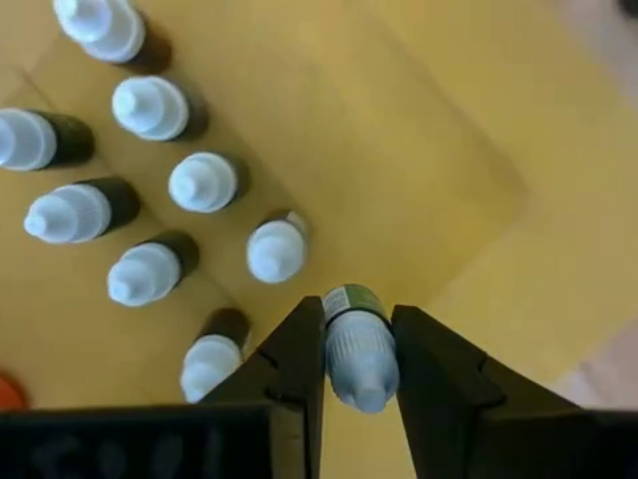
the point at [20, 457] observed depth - 3.6cm
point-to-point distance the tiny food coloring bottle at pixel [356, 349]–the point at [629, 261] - 14.2cm
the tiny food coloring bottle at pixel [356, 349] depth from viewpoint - 8.9cm
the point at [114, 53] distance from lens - 12.4cm
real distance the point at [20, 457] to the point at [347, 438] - 16.8cm
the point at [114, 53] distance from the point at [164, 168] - 4.6cm
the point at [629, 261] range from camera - 16.9cm
